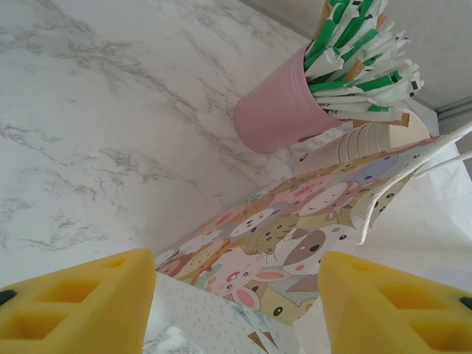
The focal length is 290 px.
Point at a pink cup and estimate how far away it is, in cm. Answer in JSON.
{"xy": [279, 114], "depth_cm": 37.7}
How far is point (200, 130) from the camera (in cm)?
42.4
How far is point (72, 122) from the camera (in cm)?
34.0
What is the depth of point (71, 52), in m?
0.354
